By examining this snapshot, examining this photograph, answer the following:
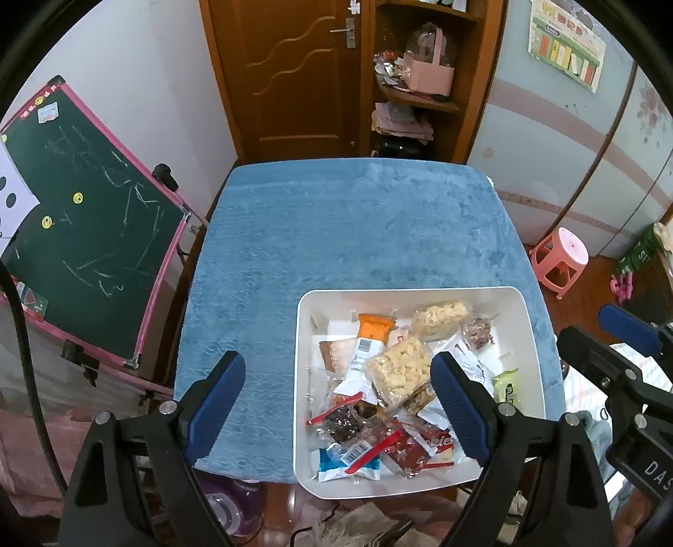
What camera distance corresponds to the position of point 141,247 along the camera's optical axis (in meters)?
0.547

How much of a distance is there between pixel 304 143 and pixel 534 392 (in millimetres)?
1745

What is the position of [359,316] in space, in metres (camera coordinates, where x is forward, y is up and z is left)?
(0.365, -0.044, -0.036)

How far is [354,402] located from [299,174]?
49.0 cm

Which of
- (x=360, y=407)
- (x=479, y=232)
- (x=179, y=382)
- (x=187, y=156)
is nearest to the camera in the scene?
(x=360, y=407)

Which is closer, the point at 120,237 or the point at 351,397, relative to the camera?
the point at 351,397

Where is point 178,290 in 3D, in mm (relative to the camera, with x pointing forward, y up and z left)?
(1095, -25, 753)

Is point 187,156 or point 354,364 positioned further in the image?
point 187,156

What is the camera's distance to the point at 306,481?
23.6cm

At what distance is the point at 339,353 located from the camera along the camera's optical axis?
34.8cm

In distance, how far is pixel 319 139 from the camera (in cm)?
149.9

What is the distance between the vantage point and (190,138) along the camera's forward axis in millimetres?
1008

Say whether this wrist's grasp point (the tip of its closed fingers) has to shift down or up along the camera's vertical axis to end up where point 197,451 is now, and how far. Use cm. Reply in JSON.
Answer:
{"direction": "down", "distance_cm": 1.8}

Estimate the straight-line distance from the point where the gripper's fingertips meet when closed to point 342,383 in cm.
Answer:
18.4

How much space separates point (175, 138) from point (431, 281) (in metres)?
1.224

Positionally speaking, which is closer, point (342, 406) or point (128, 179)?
point (342, 406)

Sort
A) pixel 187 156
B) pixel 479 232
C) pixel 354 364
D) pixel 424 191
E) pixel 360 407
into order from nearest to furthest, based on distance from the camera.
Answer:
pixel 360 407 < pixel 354 364 < pixel 479 232 < pixel 424 191 < pixel 187 156

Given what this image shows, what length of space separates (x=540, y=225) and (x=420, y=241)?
4.142 ft

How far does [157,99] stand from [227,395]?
4.046ft

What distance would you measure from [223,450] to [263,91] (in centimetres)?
167.9

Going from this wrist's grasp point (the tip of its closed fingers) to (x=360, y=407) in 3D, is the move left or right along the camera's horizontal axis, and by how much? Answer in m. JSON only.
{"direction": "right", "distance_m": 0.030}

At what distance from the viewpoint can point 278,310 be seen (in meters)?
0.397

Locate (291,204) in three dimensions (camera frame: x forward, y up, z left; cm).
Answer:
(50.7, 16.5, 8.7)

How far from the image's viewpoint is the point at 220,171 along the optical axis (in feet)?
4.606

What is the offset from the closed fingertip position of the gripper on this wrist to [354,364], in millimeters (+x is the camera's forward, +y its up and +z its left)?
(177, -62, -25)

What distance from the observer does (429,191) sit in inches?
20.54

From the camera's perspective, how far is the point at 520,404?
272 mm
